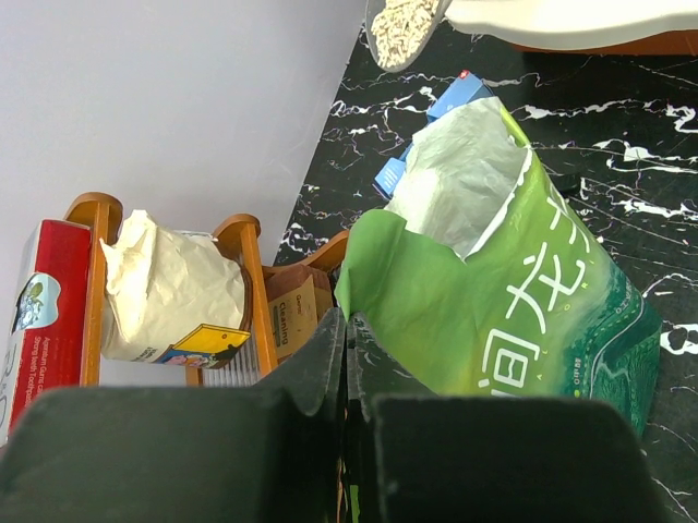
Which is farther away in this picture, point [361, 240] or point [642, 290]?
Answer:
Between point [642, 290] and point [361, 240], the one that lies farther from the camera is point [642, 290].
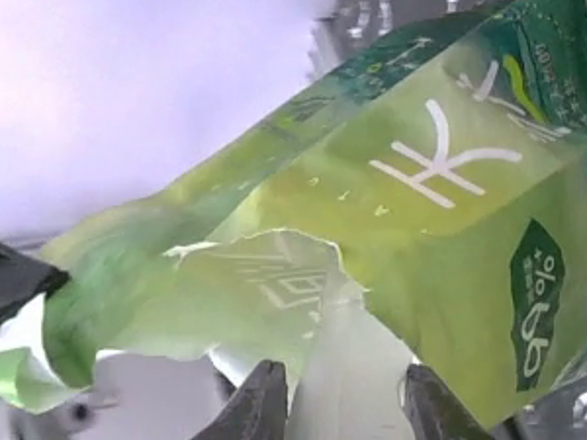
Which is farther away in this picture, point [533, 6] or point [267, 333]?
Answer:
Between point [267, 333] and point [533, 6], the one that lies farther from the camera is point [533, 6].
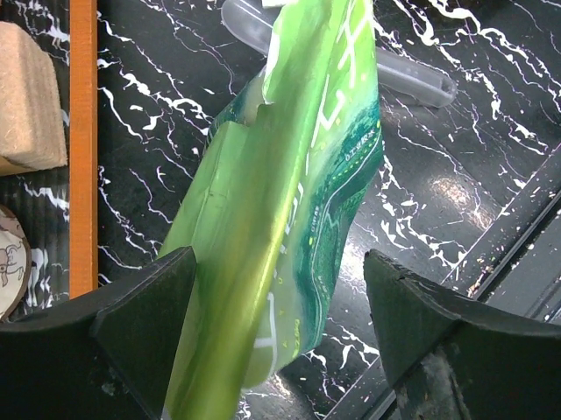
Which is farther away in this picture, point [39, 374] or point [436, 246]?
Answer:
Between point [436, 246] and point [39, 374], the one that lies farther from the camera is point [436, 246].
